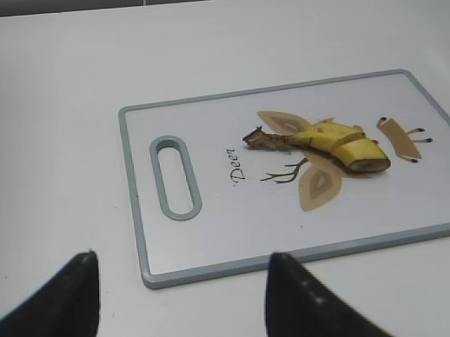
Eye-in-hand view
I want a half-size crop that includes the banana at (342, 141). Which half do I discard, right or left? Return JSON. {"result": "left"}
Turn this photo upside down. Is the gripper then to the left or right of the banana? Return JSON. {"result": "right"}
